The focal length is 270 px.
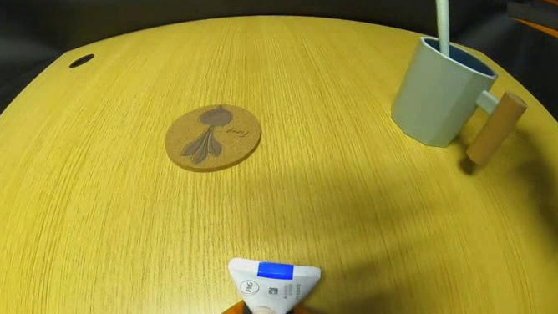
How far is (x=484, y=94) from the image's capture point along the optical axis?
0.168 m

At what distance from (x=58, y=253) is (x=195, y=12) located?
0.560m

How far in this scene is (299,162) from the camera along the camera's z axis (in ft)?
0.690

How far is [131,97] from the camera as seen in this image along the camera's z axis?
278 millimetres

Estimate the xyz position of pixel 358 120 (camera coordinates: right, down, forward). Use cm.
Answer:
(7.8, -4.3, 25.4)

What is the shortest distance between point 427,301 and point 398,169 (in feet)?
0.401

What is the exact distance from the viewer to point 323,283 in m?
0.142

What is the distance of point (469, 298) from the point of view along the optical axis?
0.428 ft

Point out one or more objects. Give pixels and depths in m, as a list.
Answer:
- desktop (90, 233): 0.156 m
- coaster (213, 138): 0.223 m
- toothpaste (274, 285): 0.120 m
- cup (439, 93): 0.189 m

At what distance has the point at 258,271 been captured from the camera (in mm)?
125

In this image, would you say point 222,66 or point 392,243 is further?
point 222,66

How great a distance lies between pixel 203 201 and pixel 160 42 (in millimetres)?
389

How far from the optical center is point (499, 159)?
0.237 metres

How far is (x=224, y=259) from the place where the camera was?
0.151 metres

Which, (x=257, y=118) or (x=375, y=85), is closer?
(x=257, y=118)

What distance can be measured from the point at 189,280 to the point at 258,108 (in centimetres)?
18.5

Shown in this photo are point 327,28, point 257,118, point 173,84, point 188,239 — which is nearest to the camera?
point 188,239

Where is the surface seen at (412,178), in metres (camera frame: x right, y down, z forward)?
(0.113, 0.016, 0.206)
